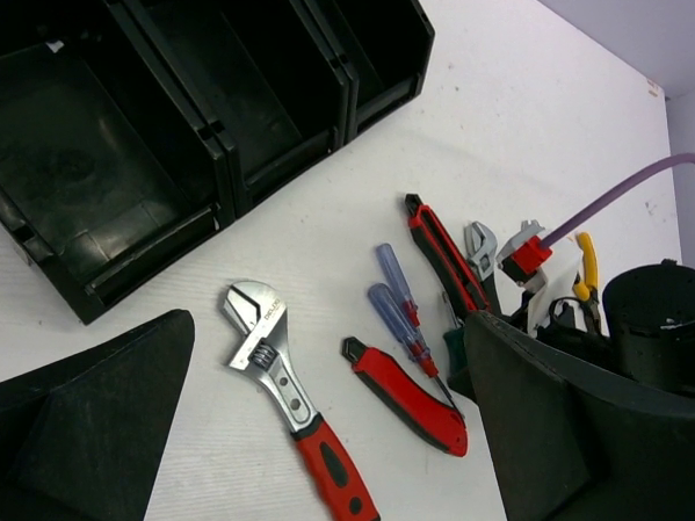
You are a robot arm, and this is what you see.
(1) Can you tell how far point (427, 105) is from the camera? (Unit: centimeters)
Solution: 49.6
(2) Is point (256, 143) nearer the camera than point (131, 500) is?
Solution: No.
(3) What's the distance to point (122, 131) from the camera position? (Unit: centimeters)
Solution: 32.1
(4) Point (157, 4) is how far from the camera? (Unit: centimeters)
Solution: 34.5
